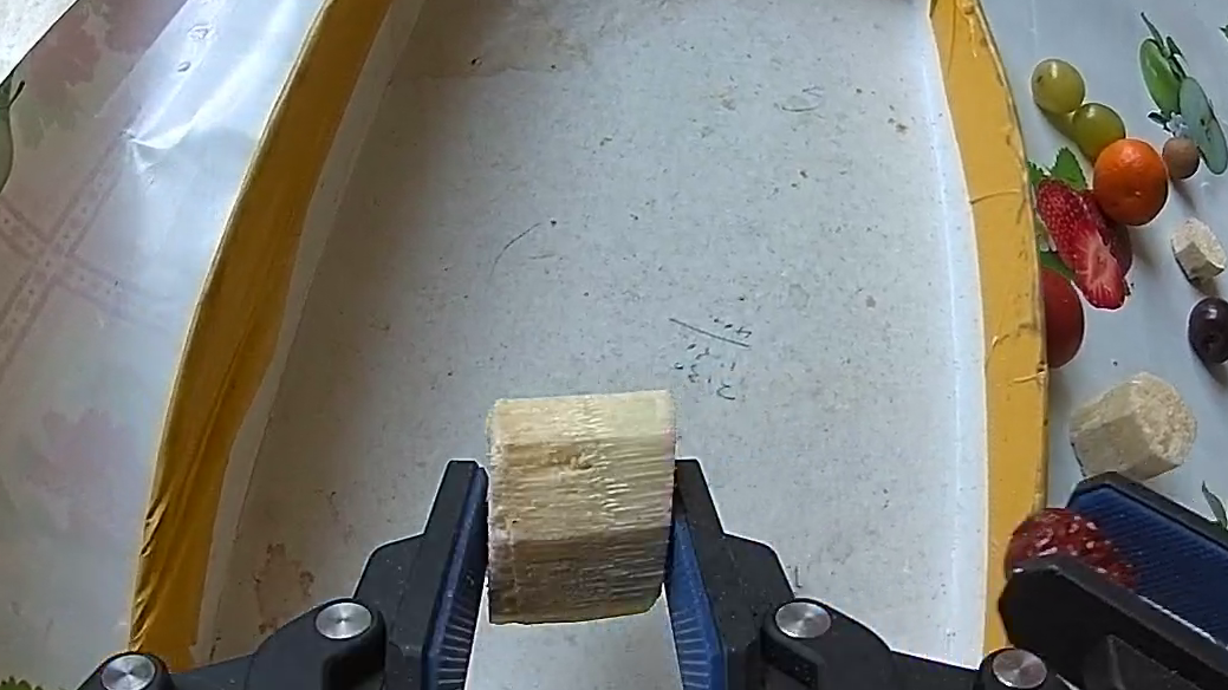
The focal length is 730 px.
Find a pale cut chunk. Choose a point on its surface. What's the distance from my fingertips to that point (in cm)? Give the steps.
Where the fingertips would meet: pixel (568, 485), depth ≈ 13.1 cm
Pale cut chunk: pixel (583, 466), depth ≈ 10.4 cm
Forward = object depth - fingertip depth = 10.4 - 13.1 = -2.7 cm
Right of the fingertips ≈ 0.2 cm
Down from the fingertips ≈ -1.0 cm
Total distance = √(forward² + right² + down²) = √((-2.7)² + 0.2² + (-1.0)²) = 2.9 cm
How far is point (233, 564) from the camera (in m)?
0.144
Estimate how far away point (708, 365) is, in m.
0.185
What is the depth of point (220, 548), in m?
0.136
